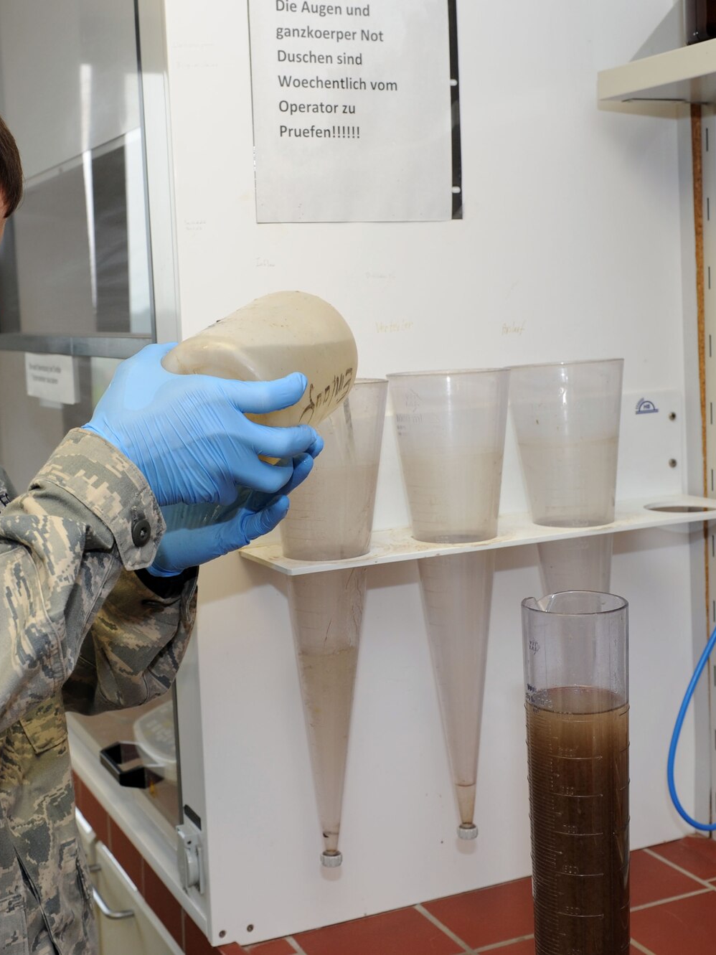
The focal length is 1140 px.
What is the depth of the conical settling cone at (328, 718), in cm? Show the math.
Edges: (326, 572), (326, 867)
Physical size ≈ 33.9 cm
Size in the image = 867 - 572 = 295 px
Depth = focal length × physical size / size in the image = 1140 × 33.9 / 295 = 131.0 cm
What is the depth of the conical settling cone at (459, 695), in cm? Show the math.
Edges: (459, 553), (459, 838)
Physical size ≈ 34.1 cm
Size in the image = 838 - 553 = 285 px
Depth = focal length × physical size / size in the image = 1140 × 34.1 / 285 = 136.4 cm
